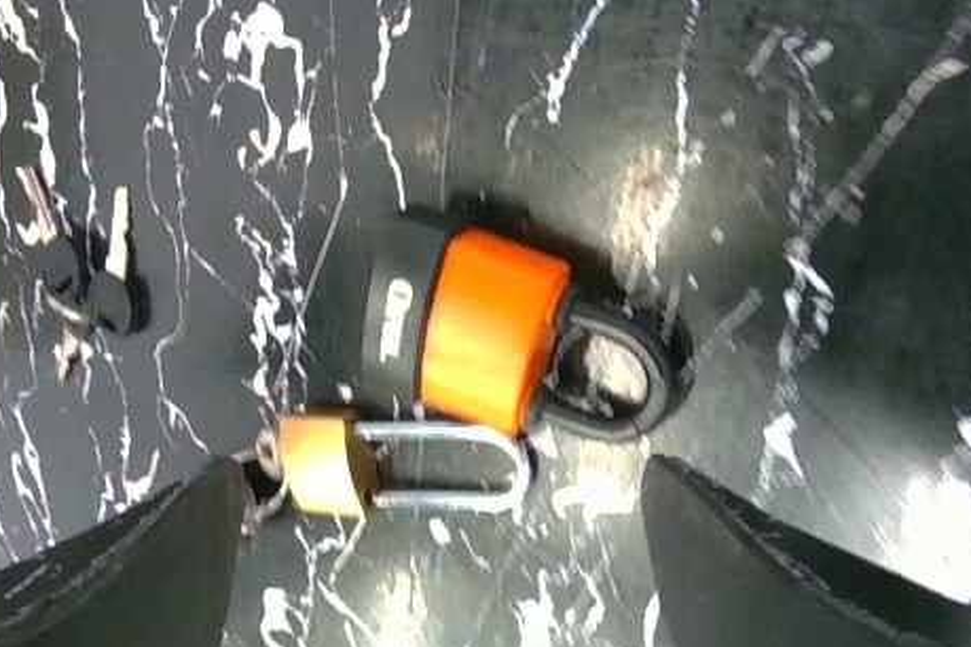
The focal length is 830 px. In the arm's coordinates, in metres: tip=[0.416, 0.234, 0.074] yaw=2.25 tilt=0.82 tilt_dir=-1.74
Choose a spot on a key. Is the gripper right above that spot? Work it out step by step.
Key: pixel (113, 301)
Where the gripper would land: (592, 383)
Offset right in the image ≈ -0.179 m
Offset up in the image ≈ 0.001 m
Image right, in the arm's axes = (cos(yaw), sin(yaw)) = (cos(2.25), sin(2.25)) = (-0.628, 0.778)
Image up, in the arm's axes = (-sin(yaw), cos(yaw)) = (-0.778, -0.628)
Move = offset right * image right + offset up * image up = -0.179 * (-0.628, 0.778) + 0.001 * (-0.778, -0.628) = (0.112, -0.140) m
Goal = tip + move = (0.416, 0.234) + (0.112, -0.140) = (0.528, 0.094) m
Length of the move = sqrt(0.112^2 + (-0.140)^2) = 0.179 m
Lined up (within 0.02 m)? 0.179 >= 0.02, so no
